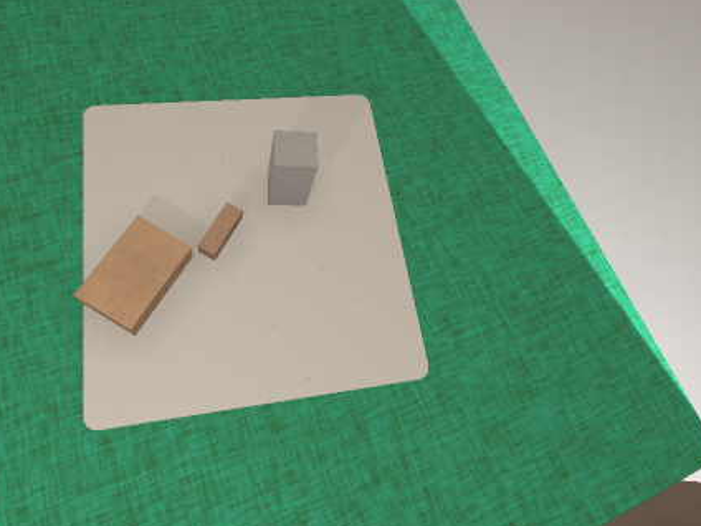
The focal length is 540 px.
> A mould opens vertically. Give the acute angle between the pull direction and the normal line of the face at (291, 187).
Approximately 90 degrees
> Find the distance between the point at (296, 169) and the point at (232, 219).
Approximately 10.9 centimeters
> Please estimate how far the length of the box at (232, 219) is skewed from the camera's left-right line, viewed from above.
Approximately 64 degrees
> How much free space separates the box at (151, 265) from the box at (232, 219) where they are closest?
Approximately 0.9 centimeters
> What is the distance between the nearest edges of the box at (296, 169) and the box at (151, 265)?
Approximately 11.6 centimeters
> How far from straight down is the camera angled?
Approximately 22 degrees
